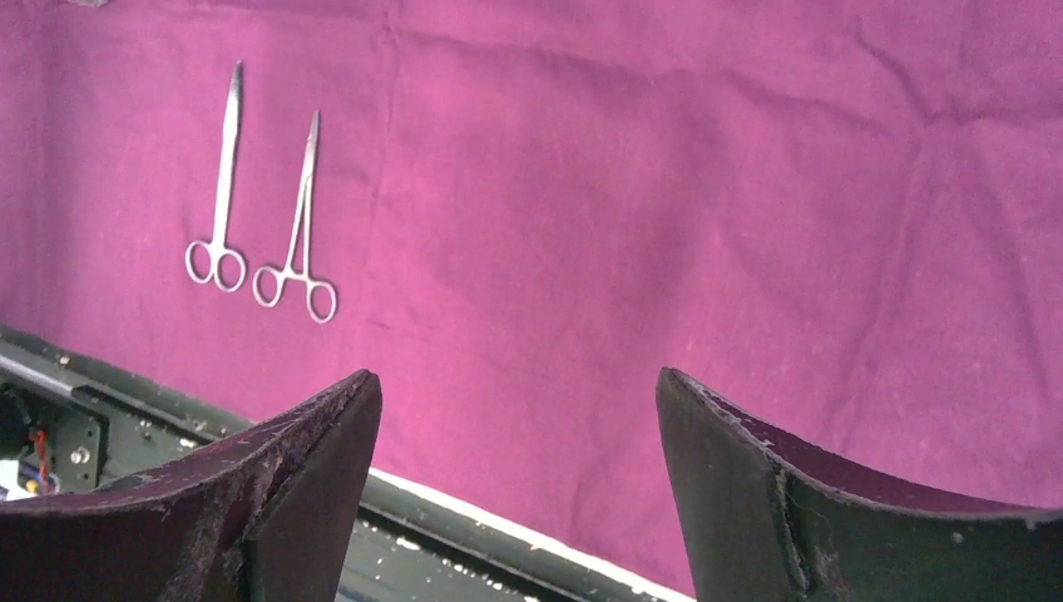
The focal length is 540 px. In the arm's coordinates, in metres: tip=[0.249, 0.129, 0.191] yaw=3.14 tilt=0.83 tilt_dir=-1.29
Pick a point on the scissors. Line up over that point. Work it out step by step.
Scissors: at (286, 272)
Going straight down, the gripper lands at: (611, 315)
Error right in the image ≈ -0.229 m
Error up in the image ≈ 0.023 m
Image right, in the arm's axes = (cos(yaw), sin(yaw)) = (cos(3.14), sin(3.14)) = (-1.000, 0.002)
Image up, in the arm's axes = (-sin(yaw), cos(yaw)) = (-0.002, -1.000)
Move = error right × image right + error up × image up = -0.229 × (-1.000, 0.002) + 0.023 × (-0.002, -1.000) = (0.229, -0.023) m
Goal = tip + move = (0.249, 0.129) + (0.229, -0.023) = (0.478, 0.106) m
Distance to move = √(0.229² + (-0.023)²) = 0.230 m
Already lined up (within 0.02 m)? 0.230 ≥ 0.02, so no
